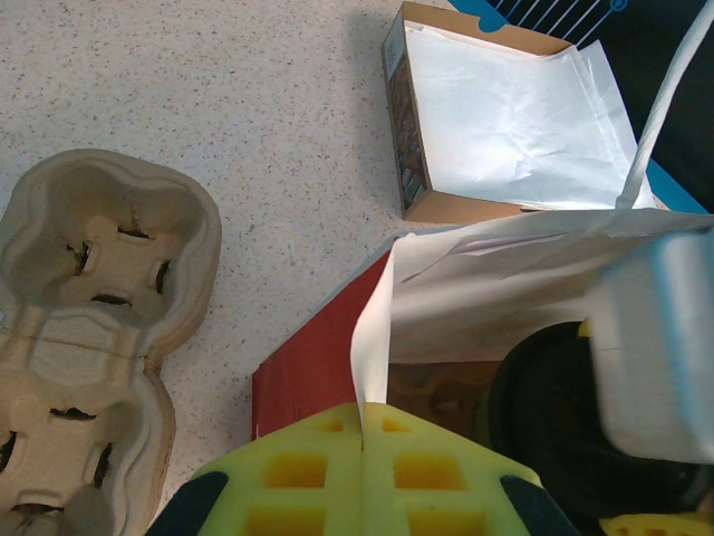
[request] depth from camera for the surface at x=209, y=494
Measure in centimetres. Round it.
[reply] 6 centimetres
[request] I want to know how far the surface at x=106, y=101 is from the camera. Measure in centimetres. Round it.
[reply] 35 centimetres
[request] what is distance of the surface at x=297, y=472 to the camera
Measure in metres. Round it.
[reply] 0.07 metres
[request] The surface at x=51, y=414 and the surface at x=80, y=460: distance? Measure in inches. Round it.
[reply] 1 inch
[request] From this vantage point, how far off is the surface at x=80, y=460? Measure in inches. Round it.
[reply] 9 inches
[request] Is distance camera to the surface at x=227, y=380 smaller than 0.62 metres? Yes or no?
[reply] Yes
